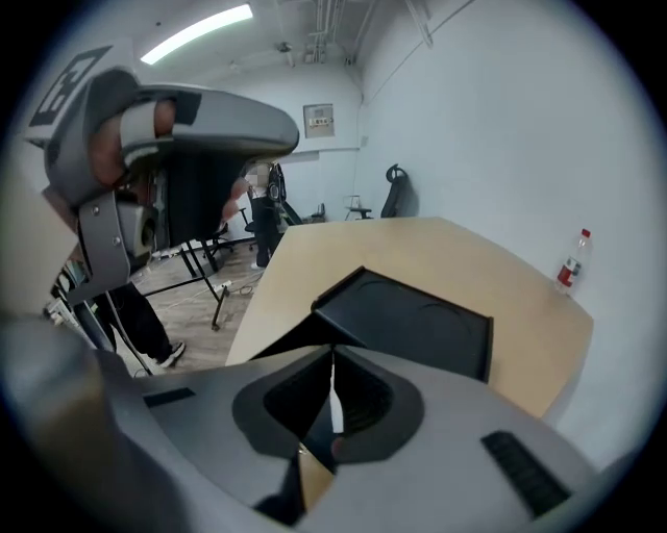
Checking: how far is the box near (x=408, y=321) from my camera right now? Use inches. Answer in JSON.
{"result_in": 8.5}
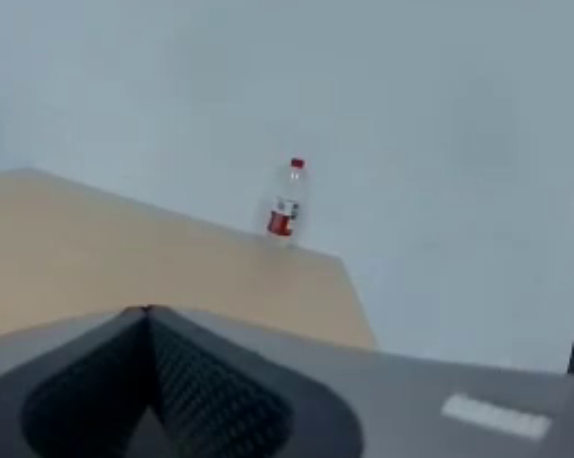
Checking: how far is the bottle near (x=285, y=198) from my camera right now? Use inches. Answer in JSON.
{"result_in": 34.8}
